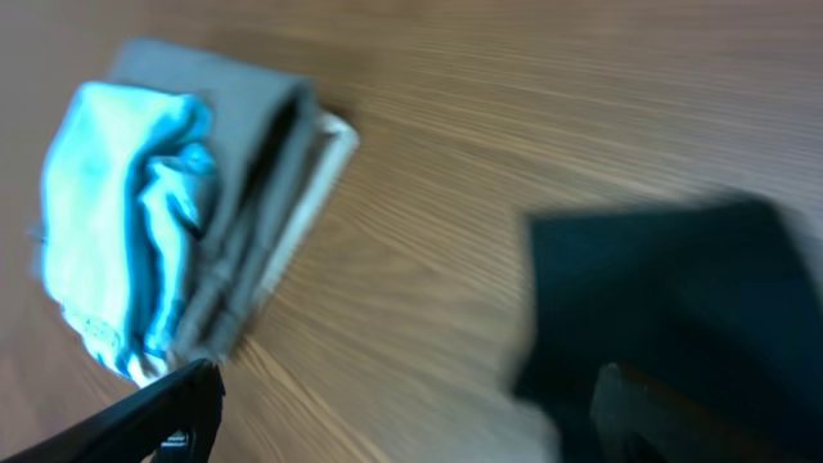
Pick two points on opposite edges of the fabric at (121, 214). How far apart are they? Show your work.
True span ≈ 21.3 cm
Edges: (88, 349), (152, 90)
Apparent span = √((152 − 88)² + (349 − 90)²) = 267 px
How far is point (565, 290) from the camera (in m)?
0.229
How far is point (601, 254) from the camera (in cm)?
22.3
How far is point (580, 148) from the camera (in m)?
0.243
